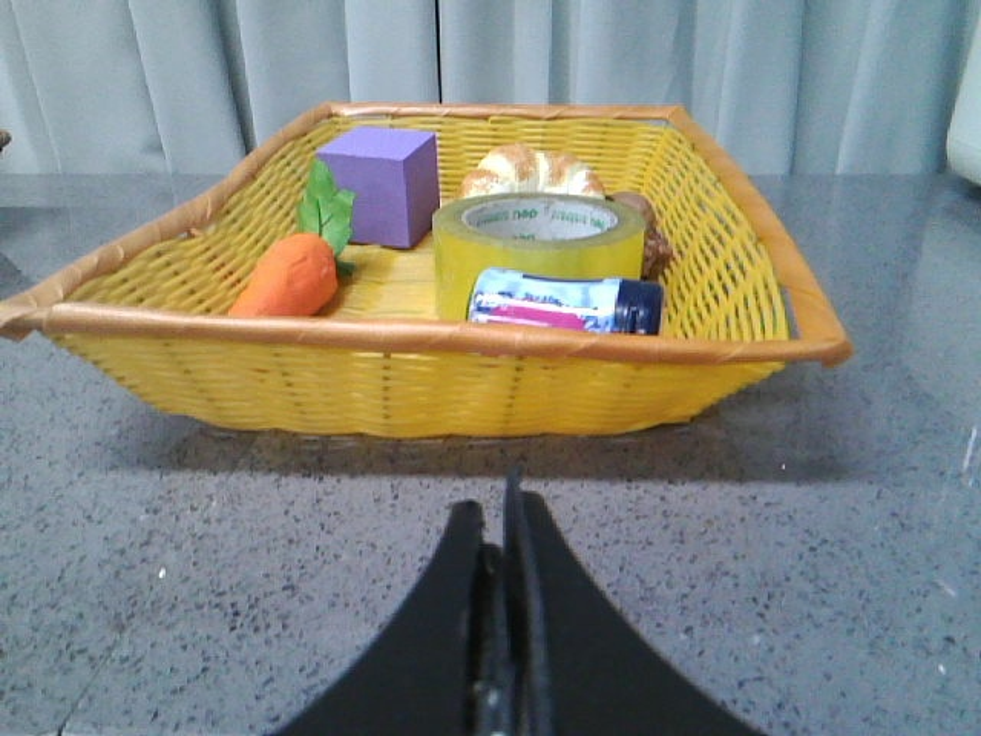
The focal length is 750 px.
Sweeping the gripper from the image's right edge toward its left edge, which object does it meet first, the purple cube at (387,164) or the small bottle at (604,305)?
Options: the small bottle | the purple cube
the small bottle
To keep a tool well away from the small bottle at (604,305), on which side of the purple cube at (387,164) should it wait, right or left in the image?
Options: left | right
left
